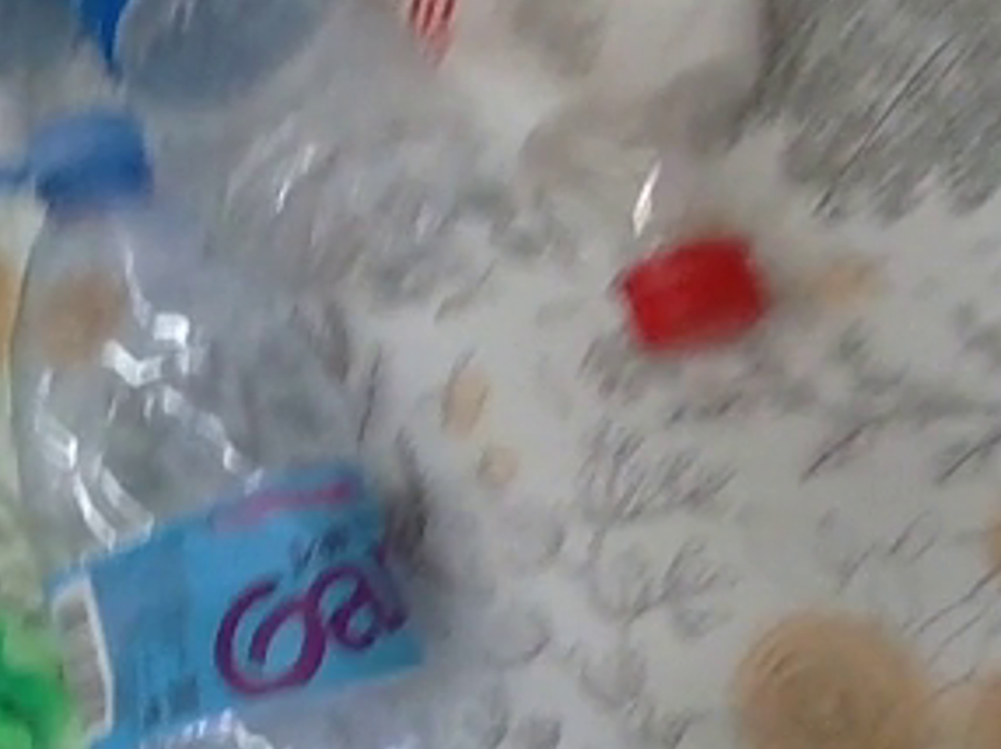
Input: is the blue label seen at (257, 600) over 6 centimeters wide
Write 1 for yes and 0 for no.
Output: 0
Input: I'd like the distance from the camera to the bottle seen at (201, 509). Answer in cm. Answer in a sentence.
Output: The camera sees the bottle seen at (201, 509) at a depth of 30.5 centimeters.
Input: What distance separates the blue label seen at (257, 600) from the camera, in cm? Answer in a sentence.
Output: The blue label seen at (257, 600) lies at roughly 29.4 centimeters from the camera.
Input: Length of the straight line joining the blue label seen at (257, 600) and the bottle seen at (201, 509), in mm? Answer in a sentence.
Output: In the real scene, the blue label seen at (257, 600) and the bottle seen at (201, 509) are separated by 25 millimeters, point to point.
